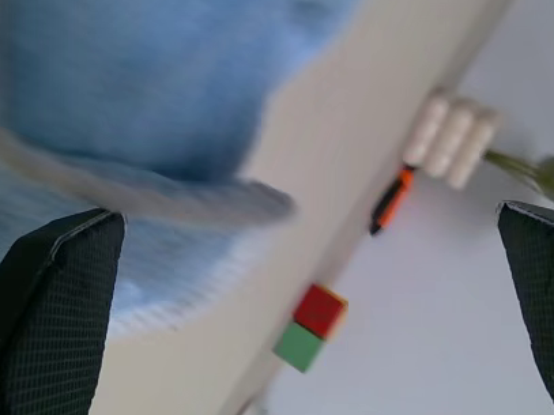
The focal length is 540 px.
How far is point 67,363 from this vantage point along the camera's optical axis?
0.236 feet

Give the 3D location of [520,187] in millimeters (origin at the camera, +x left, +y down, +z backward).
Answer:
(-314, -27, -708)

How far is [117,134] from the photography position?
0.350ft

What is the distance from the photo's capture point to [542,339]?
0.089 metres

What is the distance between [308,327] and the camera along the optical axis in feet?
1.809

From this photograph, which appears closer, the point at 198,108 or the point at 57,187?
the point at 57,187

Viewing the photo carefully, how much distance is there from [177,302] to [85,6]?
7.1cm

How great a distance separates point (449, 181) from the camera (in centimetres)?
62.2

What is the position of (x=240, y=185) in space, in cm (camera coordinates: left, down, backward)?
(0.9, -0.5, -12.8)

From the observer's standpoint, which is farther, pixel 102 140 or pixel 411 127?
pixel 411 127

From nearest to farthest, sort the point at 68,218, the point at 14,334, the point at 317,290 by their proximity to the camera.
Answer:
the point at 14,334 → the point at 68,218 → the point at 317,290

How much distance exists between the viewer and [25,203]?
0.297 ft

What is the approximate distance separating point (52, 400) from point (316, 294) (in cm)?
49.1

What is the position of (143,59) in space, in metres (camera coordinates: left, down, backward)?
(0.026, -0.030, -0.106)

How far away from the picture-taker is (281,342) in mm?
570

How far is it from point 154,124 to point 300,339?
468 millimetres

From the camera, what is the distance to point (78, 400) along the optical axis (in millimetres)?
76

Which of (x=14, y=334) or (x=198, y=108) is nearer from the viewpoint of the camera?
(x=14, y=334)

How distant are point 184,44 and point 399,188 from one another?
22.59 inches

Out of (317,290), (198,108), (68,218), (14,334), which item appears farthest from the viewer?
(317,290)

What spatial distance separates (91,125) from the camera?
3.85 inches

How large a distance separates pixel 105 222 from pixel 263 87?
0.069 m
